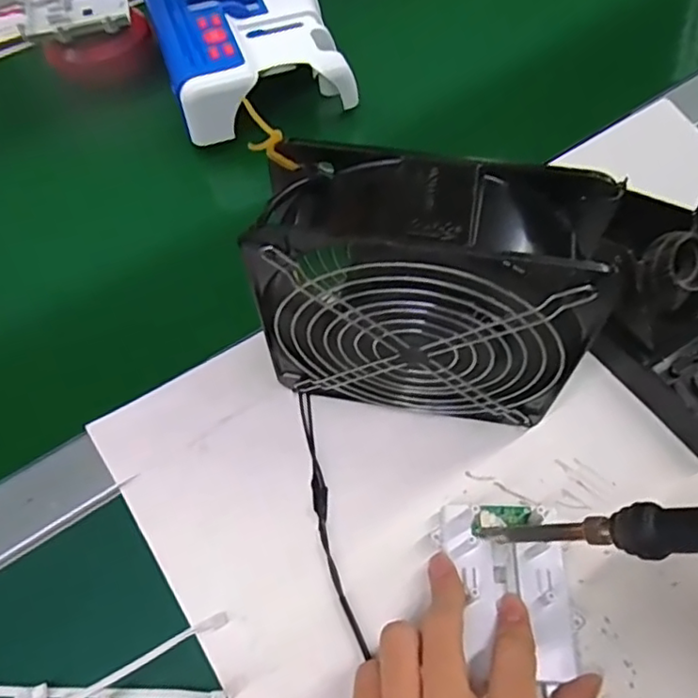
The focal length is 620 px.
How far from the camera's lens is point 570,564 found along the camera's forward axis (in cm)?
31.6

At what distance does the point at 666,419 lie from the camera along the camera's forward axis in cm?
35.0

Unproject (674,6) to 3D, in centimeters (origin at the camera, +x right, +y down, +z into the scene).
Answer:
(44.9, -47.2, 85.5)

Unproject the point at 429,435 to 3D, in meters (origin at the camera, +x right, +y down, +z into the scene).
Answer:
(0.047, 0.050, 0.360)

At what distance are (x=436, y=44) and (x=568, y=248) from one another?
0.880 metres

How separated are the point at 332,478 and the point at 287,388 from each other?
0.061 meters

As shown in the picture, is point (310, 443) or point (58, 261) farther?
point (58, 261)

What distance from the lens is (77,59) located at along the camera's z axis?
0.506 m

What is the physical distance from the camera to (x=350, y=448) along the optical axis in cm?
35.2

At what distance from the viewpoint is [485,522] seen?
0.314 metres

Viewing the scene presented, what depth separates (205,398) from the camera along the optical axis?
0.364m

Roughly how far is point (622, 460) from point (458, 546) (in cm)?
10.8

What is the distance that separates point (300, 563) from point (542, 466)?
0.142m

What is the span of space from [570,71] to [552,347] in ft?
2.851

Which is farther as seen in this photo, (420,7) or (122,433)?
(420,7)

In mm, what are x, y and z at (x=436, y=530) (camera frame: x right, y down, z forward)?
(45, 94, 323)

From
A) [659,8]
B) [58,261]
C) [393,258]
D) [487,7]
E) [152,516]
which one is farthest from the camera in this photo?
[487,7]

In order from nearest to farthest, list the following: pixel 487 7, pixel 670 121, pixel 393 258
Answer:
pixel 393 258 < pixel 670 121 < pixel 487 7

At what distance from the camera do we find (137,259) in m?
0.555

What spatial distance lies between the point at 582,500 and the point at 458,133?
0.873 m

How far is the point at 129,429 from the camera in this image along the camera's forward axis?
35.0 cm

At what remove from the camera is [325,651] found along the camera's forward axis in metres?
0.296
